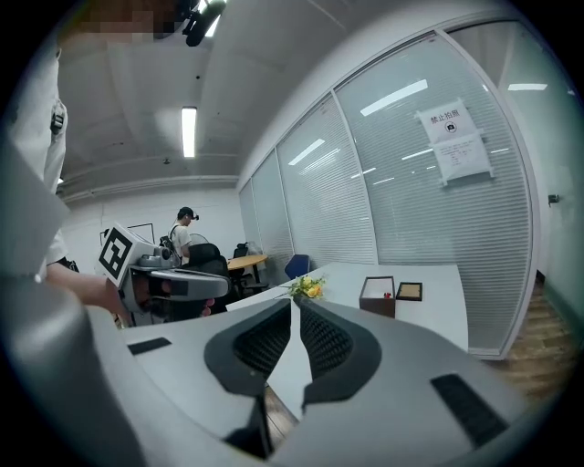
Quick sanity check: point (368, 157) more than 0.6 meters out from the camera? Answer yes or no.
Yes.
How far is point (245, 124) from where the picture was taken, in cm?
245.6
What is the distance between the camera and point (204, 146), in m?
2.638
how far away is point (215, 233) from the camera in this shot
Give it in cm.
345.2
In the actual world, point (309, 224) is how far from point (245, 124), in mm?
2723
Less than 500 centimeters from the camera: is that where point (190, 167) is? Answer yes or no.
Yes.
